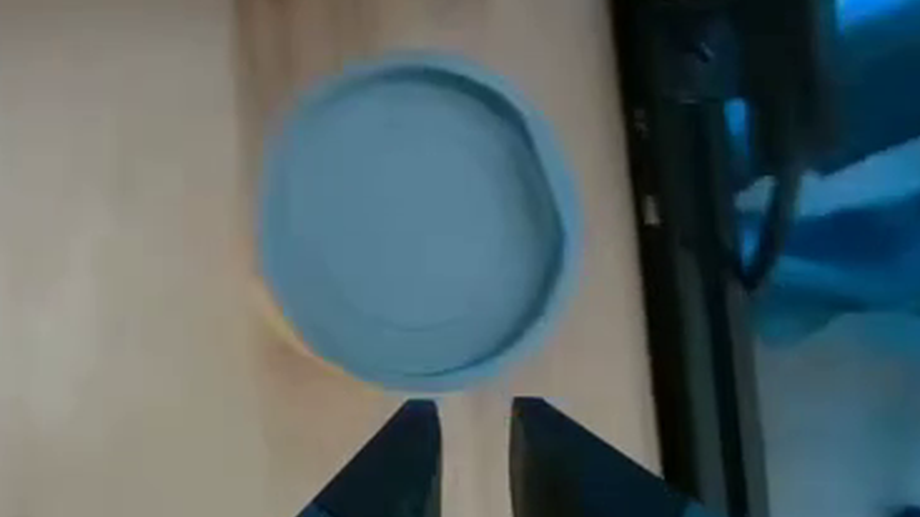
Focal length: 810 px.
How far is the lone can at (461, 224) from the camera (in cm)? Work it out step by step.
Actual span ≈ 6.2 cm
Opposite edges: (256, 224), (577, 224)
Span in the image = 577 - 256 = 321 px
Distance = focal length * actual span / span in the image = 810 * 6.2 / 321 = 15.6 cm
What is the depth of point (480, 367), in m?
0.152
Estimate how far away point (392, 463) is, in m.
0.084
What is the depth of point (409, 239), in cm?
15.4
